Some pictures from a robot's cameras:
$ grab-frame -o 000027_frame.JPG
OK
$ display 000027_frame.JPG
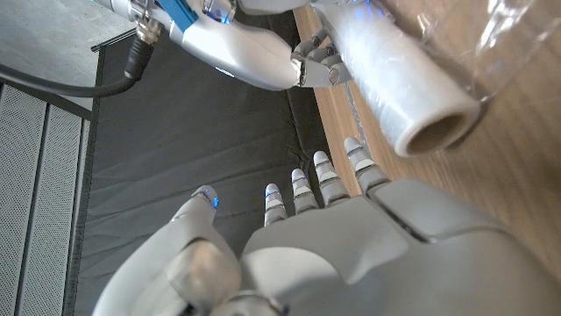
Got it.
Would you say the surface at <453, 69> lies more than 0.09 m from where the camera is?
Yes

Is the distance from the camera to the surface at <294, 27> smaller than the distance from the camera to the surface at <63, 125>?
Yes

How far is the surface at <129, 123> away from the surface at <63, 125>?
0.891 m

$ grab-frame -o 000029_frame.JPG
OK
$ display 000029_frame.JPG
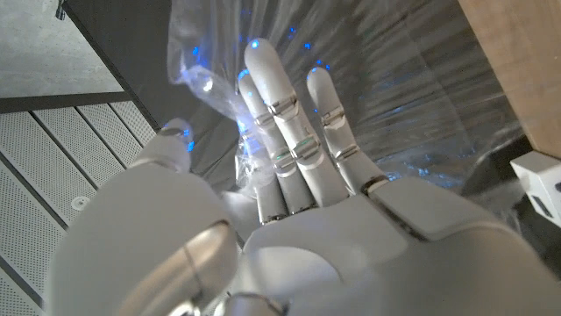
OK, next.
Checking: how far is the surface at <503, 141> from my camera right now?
0.450 m

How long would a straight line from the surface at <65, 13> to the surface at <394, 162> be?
1.146 m

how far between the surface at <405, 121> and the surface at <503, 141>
0.209 m

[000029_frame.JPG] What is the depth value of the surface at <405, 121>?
0.491 m

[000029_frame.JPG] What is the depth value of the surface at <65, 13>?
0.666 m

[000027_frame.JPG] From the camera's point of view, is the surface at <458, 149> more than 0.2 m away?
No

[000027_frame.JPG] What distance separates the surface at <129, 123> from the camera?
0.718 m

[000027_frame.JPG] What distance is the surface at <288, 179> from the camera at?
0.571 m

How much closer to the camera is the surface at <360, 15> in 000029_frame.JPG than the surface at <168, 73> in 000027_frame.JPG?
0.295 m

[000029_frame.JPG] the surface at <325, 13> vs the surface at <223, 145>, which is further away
The surface at <223, 145>

